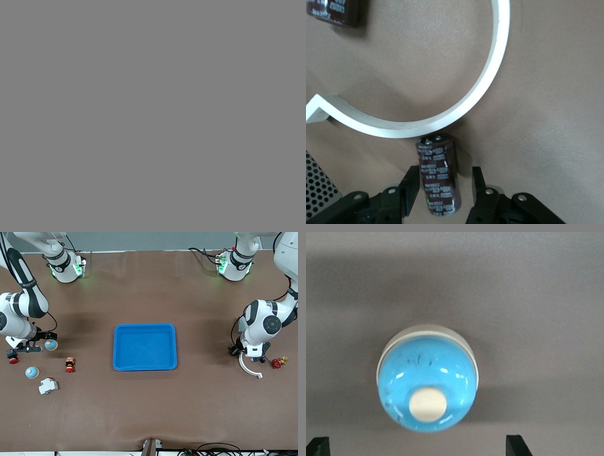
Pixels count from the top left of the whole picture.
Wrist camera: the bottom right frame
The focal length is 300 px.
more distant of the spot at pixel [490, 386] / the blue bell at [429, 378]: The spot at pixel [490, 386]
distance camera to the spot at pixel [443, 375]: 16.1 cm
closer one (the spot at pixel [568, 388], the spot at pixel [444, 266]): The spot at pixel [444, 266]
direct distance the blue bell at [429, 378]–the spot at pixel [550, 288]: 9.1 cm
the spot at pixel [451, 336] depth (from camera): 18.1 cm
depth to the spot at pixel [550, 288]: 18.3 cm
